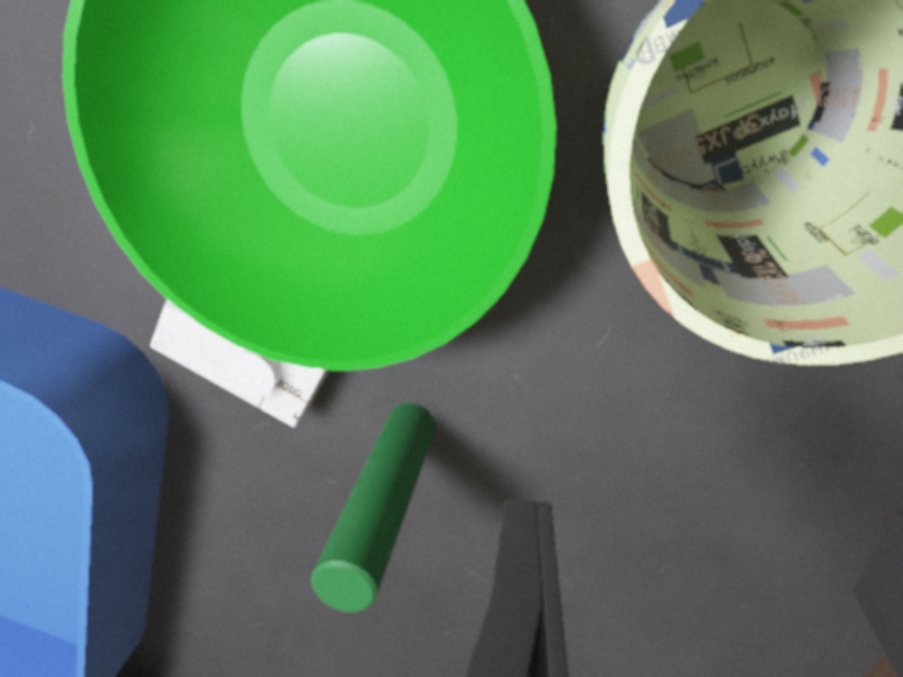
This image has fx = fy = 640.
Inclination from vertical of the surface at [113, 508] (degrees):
0 degrees
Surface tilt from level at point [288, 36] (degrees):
5 degrees
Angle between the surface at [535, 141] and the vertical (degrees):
21 degrees
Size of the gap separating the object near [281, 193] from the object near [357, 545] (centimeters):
4 cm
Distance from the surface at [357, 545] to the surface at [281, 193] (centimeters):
11 cm
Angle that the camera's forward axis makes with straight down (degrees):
28 degrees
